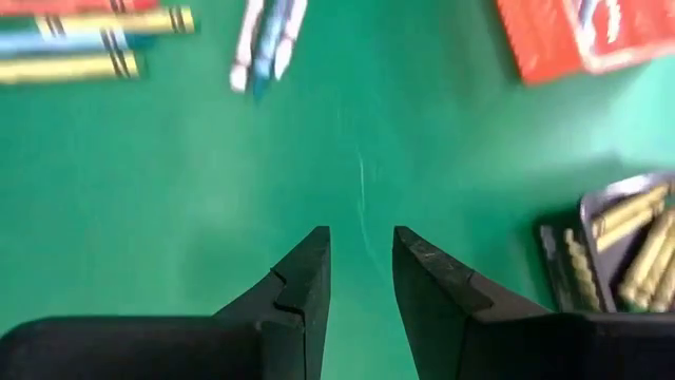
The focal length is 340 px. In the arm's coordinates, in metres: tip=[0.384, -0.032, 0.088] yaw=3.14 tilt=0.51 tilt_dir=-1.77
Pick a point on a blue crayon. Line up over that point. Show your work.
Blue crayon: pixel (19, 42)
Spot straight below the gripper: (338, 242)
Offset right in the picture ≈ -0.166 m
Offset up in the picture ≈ 0.102 m
Picture right, in the arm's axes = (cos(yaw), sin(yaw)) = (cos(3.14), sin(3.14)) = (-1.000, 0.002)
Picture up, in the arm's axes = (-sin(yaw), cos(yaw)) = (-0.002, -1.000)
Move = offset right × picture right + offset up × picture up = -0.166 × (-1.000, 0.002) + 0.102 × (-0.002, -1.000) = (0.166, -0.102) m
Goal = tip + move = (0.384, -0.032) + (0.166, -0.102) = (0.550, -0.134) m
Distance to move = √(0.166² + (-0.102)²) = 0.195 m
Lined up already (within 0.02 m)? 0.195 ≥ 0.02, so no
